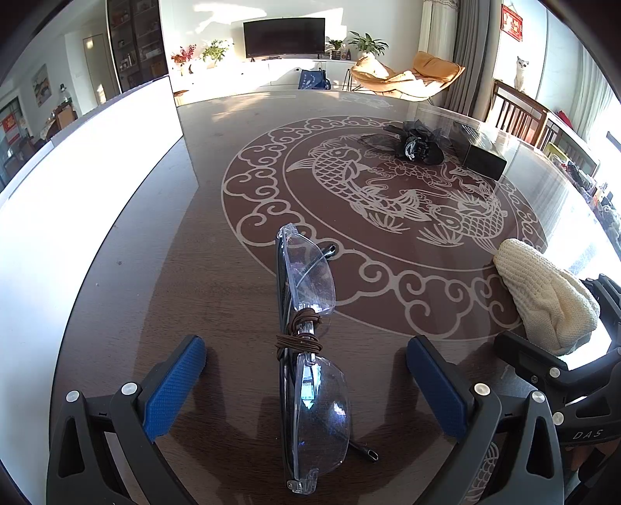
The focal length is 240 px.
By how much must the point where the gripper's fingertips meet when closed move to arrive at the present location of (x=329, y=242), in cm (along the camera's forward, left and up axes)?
(2.7, -1.7, 5.2)

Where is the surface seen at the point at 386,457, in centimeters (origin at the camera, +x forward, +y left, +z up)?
(8.3, -3.9, -8.9)

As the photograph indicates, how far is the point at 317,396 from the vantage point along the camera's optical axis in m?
0.078

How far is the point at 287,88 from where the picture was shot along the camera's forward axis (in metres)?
2.106

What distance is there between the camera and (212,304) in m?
0.131

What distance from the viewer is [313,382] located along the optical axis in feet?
0.264

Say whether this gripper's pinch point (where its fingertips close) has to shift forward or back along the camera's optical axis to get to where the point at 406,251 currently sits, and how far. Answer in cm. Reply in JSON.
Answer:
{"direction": "forward", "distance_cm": 2.3}

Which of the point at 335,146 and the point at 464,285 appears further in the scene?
the point at 335,146

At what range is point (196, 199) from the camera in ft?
0.618

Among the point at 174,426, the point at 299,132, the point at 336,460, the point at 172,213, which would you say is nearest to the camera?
the point at 336,460

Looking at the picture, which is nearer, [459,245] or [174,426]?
[174,426]

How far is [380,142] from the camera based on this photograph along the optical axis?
0.827 ft

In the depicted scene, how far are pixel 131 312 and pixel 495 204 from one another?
0.345m

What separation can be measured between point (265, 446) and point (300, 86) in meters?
2.762

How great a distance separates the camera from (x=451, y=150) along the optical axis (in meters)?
0.260

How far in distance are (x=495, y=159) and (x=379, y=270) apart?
9.46 inches

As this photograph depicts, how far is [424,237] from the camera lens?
0.161m

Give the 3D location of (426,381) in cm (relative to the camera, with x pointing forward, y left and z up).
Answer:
(8.6, -5.3, -4.8)

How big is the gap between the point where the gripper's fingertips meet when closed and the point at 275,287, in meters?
0.030

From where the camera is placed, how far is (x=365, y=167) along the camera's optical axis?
214 millimetres

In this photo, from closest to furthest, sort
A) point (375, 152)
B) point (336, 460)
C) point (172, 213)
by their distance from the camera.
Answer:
point (336, 460) → point (172, 213) → point (375, 152)

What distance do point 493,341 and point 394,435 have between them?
8.8 centimetres

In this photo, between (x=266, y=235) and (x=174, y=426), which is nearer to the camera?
(x=174, y=426)

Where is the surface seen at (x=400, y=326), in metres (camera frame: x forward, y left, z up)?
(0.123, -0.053, -0.032)

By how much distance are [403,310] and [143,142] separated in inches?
11.86

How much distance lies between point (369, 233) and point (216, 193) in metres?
0.132

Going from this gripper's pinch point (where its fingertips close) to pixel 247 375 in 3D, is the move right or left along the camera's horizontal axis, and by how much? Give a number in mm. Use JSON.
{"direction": "left", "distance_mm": 28}
